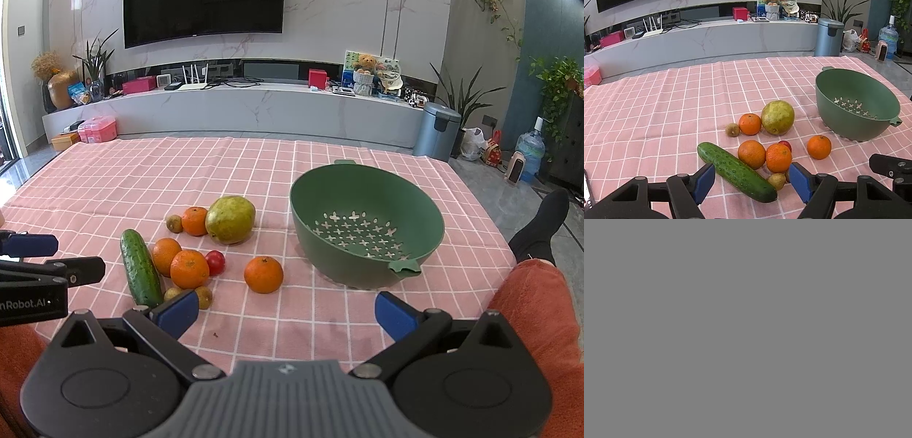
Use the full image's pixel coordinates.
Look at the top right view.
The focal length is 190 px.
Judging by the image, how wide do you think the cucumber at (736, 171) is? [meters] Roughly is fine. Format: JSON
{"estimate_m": 0.04}

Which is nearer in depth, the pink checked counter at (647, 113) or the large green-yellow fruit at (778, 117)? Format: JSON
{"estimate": "large green-yellow fruit"}

